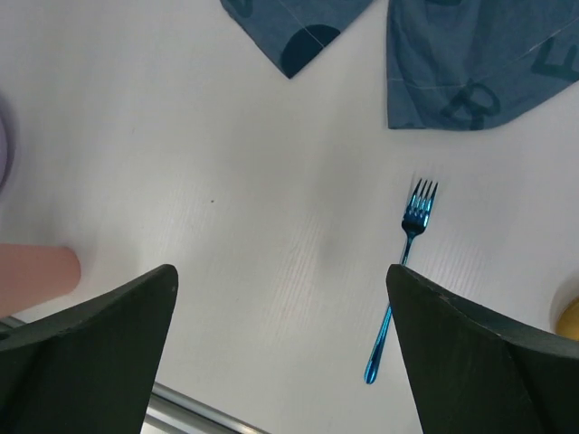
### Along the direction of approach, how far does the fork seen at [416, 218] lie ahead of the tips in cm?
14.8cm

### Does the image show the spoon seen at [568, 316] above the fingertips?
no

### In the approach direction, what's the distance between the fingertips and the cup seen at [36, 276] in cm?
11.1cm

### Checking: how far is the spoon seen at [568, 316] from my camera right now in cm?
31.3cm

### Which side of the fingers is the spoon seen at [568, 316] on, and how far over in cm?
right 25.3cm

